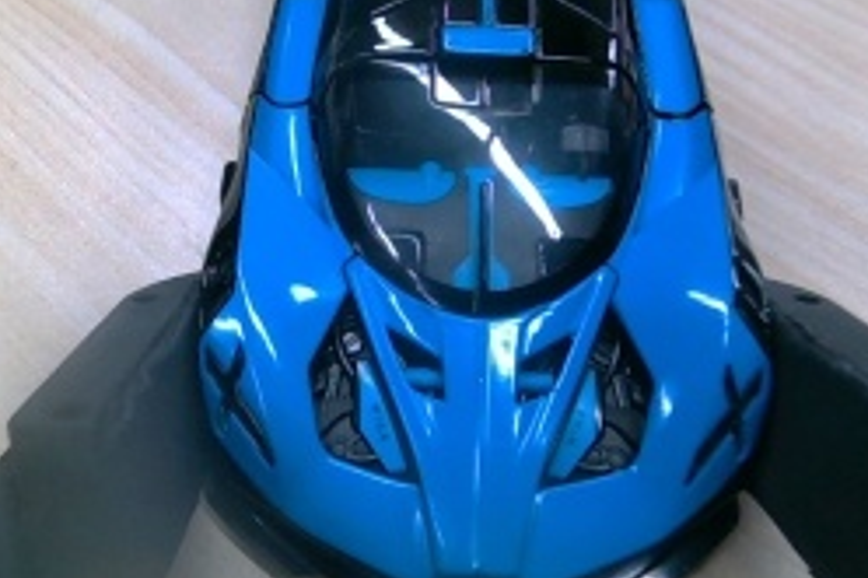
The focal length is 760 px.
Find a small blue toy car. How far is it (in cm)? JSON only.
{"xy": [488, 380], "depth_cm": 8.4}
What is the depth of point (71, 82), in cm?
13.8
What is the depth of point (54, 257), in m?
0.12
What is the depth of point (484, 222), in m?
0.08
